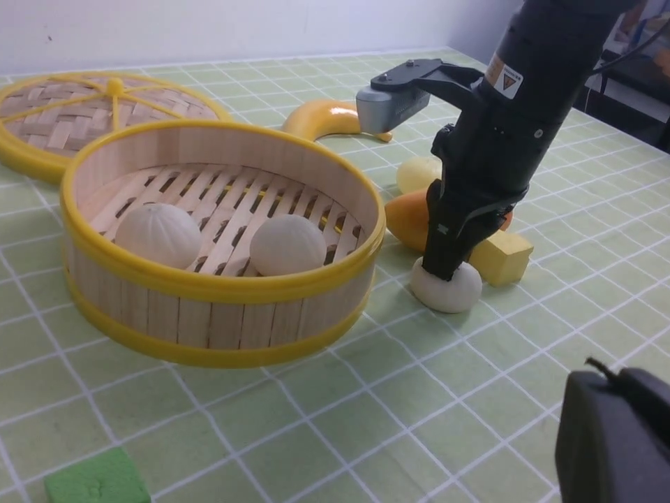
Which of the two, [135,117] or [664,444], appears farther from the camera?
[135,117]

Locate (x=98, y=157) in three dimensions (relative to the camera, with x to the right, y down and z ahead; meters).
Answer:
(-0.171, -0.068, 0.468)

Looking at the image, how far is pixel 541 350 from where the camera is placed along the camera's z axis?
0.463 meters

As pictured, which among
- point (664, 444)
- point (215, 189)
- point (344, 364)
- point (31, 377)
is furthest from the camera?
point (215, 189)

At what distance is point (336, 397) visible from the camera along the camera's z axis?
0.389 m

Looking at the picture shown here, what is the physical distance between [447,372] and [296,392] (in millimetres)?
107

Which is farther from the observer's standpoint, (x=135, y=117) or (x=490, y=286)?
(x=135, y=117)

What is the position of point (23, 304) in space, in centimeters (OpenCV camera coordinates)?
(-19.7, 3.4, 41.0)

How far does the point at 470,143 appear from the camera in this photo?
40.5 centimetres

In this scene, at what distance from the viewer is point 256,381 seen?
0.390 meters

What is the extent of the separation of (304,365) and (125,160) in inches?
8.78

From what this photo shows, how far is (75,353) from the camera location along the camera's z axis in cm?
38.4

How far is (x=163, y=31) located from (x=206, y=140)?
0.326m

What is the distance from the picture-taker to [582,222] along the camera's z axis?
65.2 centimetres

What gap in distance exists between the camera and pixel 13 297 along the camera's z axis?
0.414 metres

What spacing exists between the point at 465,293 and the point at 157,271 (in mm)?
225

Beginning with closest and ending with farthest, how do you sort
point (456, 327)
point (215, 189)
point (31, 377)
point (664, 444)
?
point (664, 444)
point (31, 377)
point (456, 327)
point (215, 189)

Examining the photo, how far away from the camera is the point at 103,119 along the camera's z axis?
1.870 ft

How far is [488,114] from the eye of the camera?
39.3 cm

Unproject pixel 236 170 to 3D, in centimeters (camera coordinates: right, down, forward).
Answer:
(-8.5, -6.9, 54.8)

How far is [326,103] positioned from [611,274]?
13.65 inches

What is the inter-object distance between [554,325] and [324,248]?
0.660ft

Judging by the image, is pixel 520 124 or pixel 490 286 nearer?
pixel 520 124
